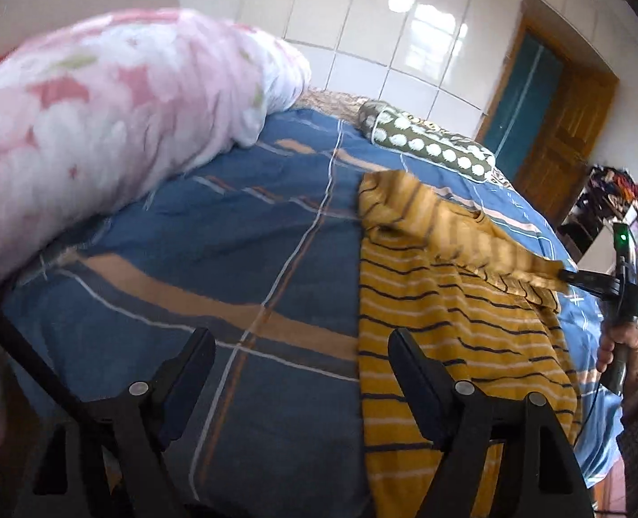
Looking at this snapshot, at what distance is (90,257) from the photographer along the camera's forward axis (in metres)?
0.192

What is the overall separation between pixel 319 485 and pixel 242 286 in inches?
6.84

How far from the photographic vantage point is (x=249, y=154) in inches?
16.51

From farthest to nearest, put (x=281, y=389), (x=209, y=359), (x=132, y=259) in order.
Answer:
(x=132, y=259) > (x=281, y=389) > (x=209, y=359)

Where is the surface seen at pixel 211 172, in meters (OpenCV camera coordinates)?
(-0.146, -0.119, 0.344)

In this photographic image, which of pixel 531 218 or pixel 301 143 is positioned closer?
pixel 301 143

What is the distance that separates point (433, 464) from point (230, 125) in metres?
0.447

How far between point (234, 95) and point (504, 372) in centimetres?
46.8

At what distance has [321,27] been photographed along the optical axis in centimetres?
149.6

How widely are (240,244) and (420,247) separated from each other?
218 millimetres

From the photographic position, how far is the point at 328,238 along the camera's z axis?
320 mm

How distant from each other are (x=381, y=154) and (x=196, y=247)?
506mm

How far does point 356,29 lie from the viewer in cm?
147.8

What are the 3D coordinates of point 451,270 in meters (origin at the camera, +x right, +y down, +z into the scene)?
(0.169, 0.015, 0.323)

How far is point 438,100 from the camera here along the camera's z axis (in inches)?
69.54

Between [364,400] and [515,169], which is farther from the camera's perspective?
[515,169]

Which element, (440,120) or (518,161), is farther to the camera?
(518,161)

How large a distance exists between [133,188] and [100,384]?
0.659 feet

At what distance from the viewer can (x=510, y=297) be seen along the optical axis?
0.322 m

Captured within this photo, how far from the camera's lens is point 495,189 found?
711 mm

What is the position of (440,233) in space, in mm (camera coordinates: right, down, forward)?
(168, -36, 354)

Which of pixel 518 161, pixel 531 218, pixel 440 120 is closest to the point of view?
pixel 531 218

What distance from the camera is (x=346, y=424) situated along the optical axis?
0.167 m
